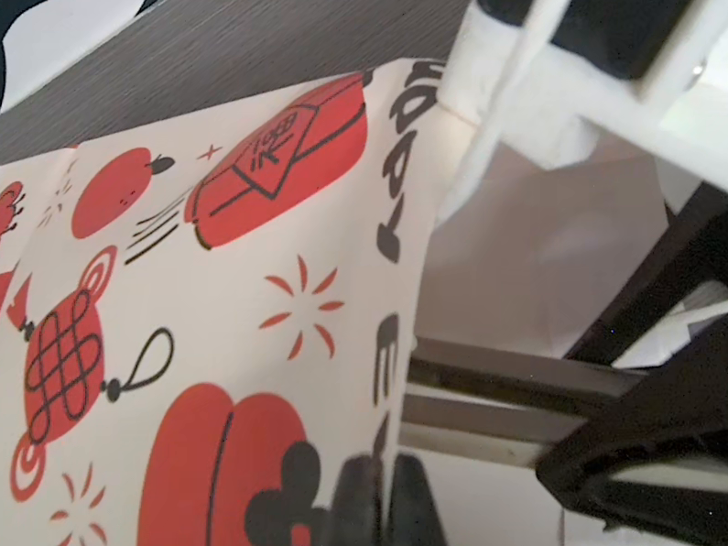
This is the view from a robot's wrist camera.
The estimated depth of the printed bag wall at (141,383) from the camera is 15cm.
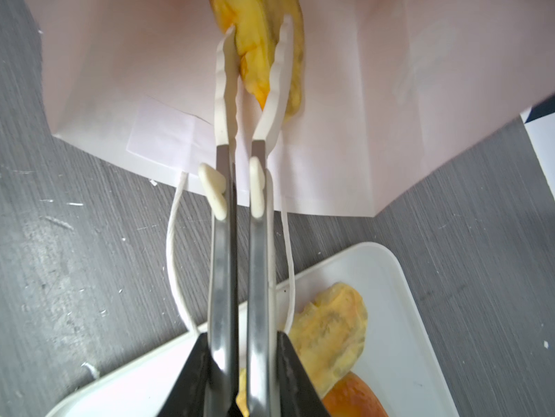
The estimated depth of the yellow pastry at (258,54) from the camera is 15cm.
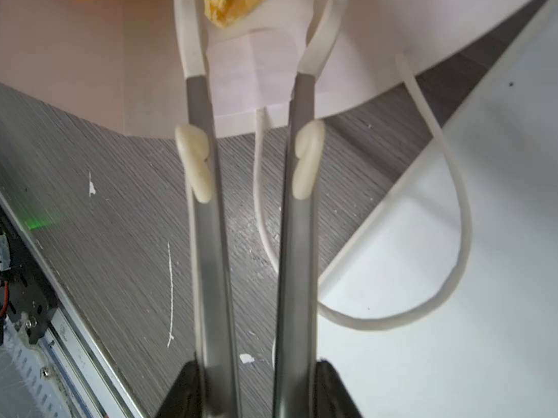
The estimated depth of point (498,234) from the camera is 17cm.
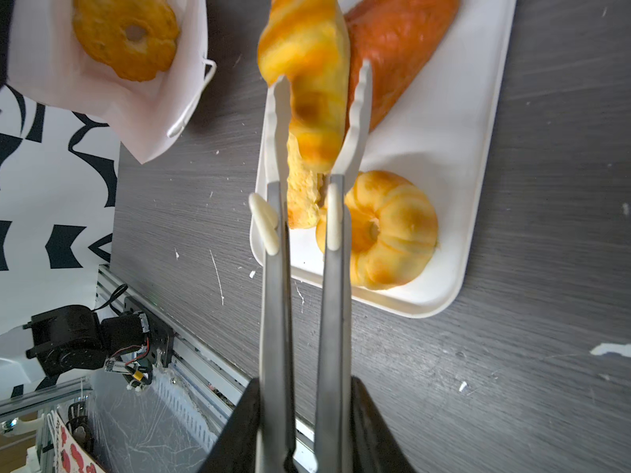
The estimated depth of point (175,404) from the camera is 41cm.
